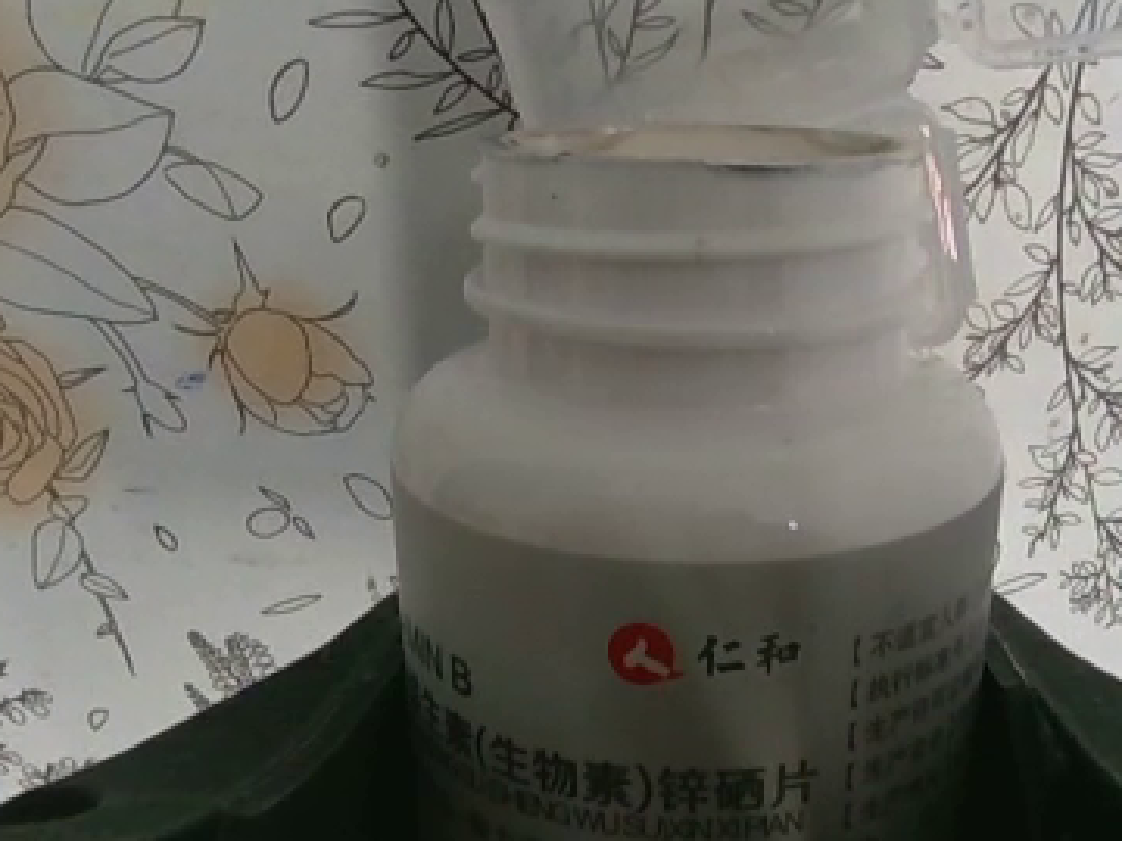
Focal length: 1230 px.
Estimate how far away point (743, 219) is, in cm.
8.3
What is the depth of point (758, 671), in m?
0.09
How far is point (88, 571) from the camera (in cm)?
16.1
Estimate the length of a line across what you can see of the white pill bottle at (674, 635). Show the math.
Actual span ~ 4.7 cm
Opposite edges: (403, 635), (989, 635)
Span in the image = 989 - 403 = 586 px
